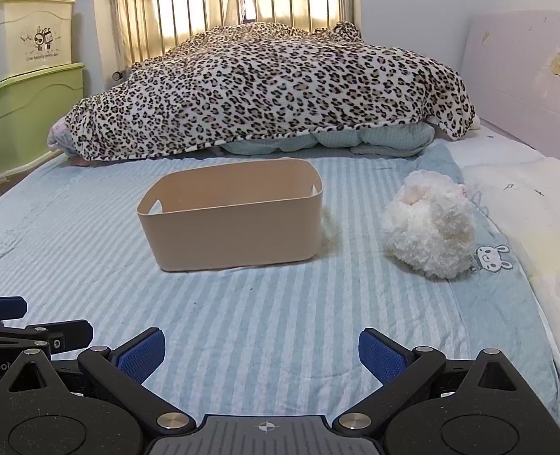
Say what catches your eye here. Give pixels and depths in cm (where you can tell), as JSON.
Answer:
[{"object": "pillow", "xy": [536, 201]}, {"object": "fluffy white plush toy", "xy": [431, 234], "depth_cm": 41.9}]

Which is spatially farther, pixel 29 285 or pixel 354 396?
pixel 29 285

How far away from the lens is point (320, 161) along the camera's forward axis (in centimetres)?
86.7

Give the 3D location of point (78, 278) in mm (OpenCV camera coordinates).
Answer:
(-366, 85, 470)

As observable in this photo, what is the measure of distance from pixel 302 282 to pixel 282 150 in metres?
0.628

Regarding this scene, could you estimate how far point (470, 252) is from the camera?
39.8 centimetres

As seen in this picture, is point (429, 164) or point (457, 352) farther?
point (429, 164)

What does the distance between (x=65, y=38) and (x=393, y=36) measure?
1689 millimetres

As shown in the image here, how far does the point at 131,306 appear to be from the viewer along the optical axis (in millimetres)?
412

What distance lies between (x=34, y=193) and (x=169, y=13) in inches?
66.50

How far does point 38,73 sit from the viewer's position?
968 millimetres

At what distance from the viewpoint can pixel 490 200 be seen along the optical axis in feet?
1.869

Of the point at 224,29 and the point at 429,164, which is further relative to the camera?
the point at 224,29

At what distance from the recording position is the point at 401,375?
0.072m

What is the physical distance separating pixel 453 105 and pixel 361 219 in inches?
22.07

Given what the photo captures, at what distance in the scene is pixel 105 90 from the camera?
4.796ft

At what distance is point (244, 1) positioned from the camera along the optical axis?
5.641 feet

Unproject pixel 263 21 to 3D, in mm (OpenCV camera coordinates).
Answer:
(-99, -1427, 1777)
